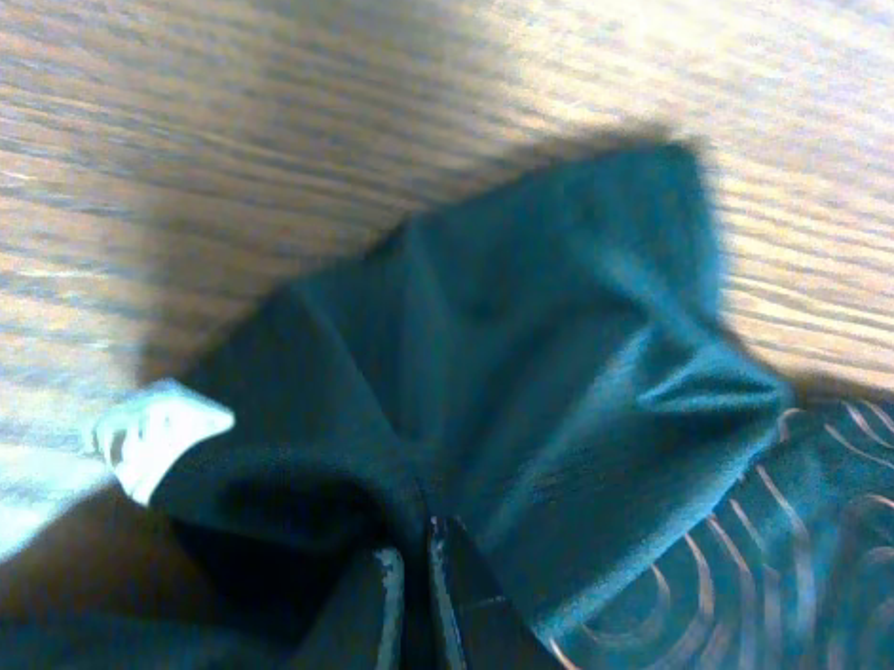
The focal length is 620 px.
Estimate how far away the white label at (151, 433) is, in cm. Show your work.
Actual size ≈ 2.6 cm
Opposite edges: (113, 469), (197, 393)
Size in pixels = √((197 - 113)² + (469 - 393)²) = 113 px
Distance from the camera = focal length × actual size / size in pixels = 620 × 2.6 / 113 = 14.3 cm
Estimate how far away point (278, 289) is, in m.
0.154
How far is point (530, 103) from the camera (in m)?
0.173
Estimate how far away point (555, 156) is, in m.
0.175
